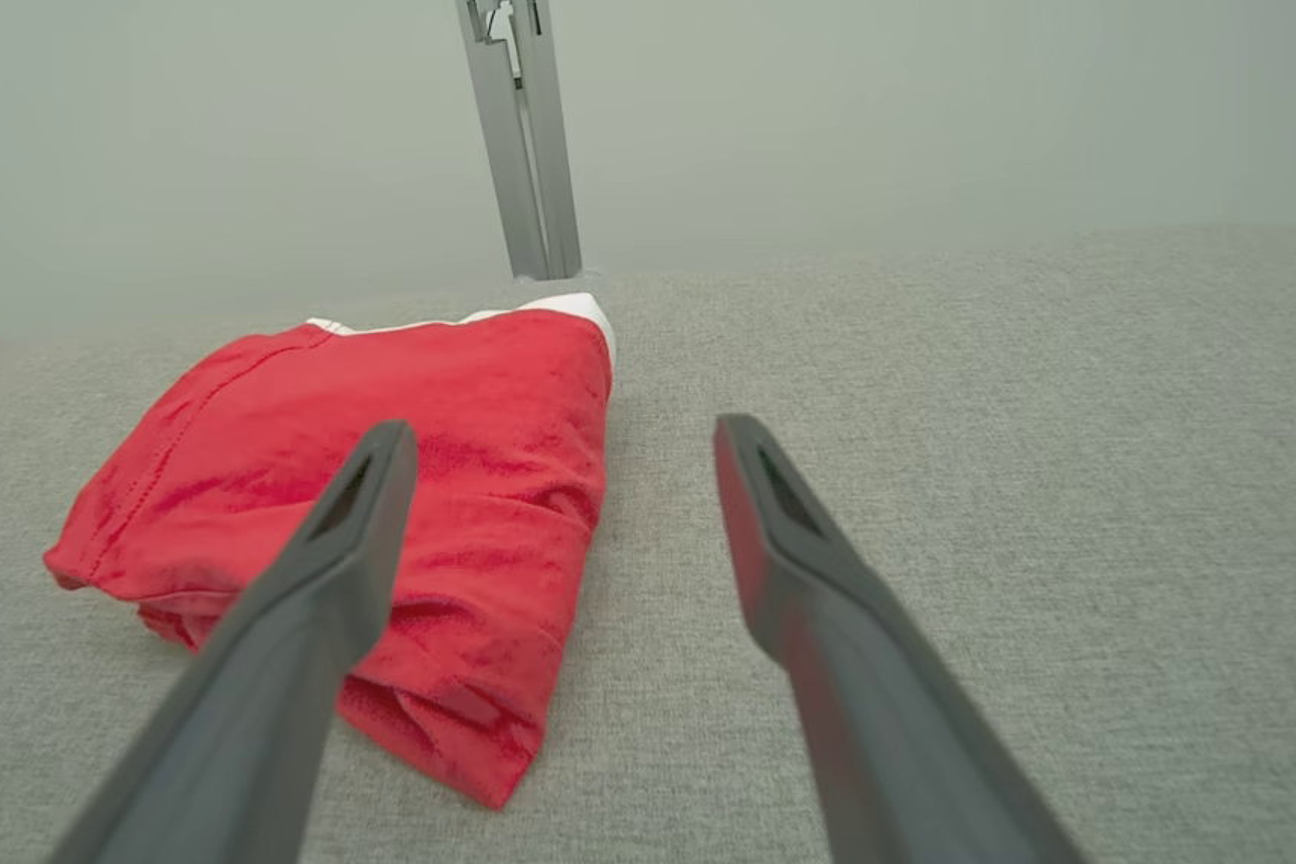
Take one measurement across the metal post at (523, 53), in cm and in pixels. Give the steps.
True size ≈ 8.0 cm
Edge pixels: (467, 63), (554, 48)
Apparent size = √((554 − 467)² + (63 − 48)²) = 88 px
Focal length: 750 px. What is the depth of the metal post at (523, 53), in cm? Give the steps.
Distance = focal length × true size / apparent size = 750 × 8.0 / 88 = 68.2 cm
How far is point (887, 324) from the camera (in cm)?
35.2
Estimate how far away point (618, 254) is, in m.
0.767
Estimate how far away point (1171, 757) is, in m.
0.173
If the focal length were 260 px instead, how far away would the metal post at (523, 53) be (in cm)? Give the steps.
Distance = focal length × true size / apparent size = 260 × 8.0 / 88 = 23.6 cm
